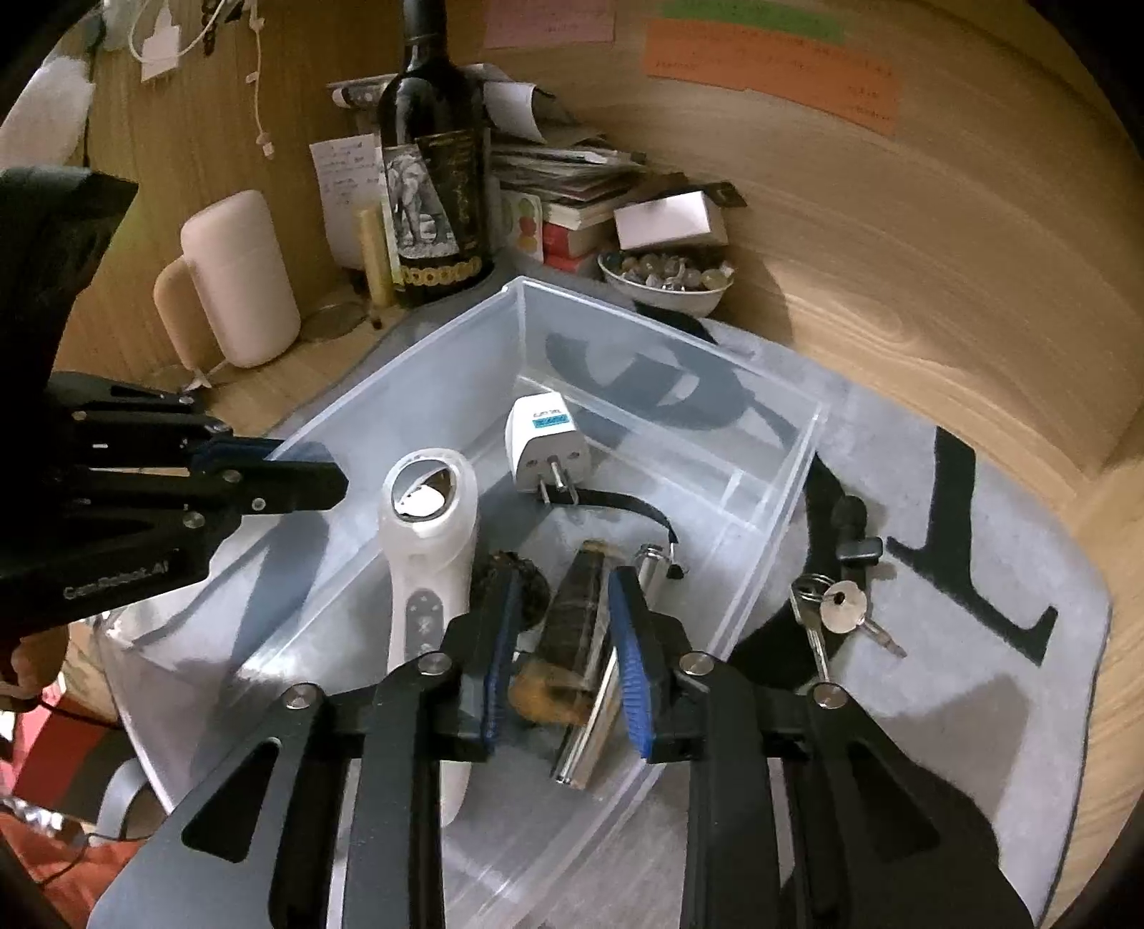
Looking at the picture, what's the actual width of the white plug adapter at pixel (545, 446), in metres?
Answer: 0.035 metres wide.
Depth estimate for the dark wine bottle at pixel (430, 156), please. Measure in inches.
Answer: 8.7 inches from the camera.
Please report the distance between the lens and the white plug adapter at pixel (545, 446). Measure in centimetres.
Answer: I'd estimate 19.3 centimetres.
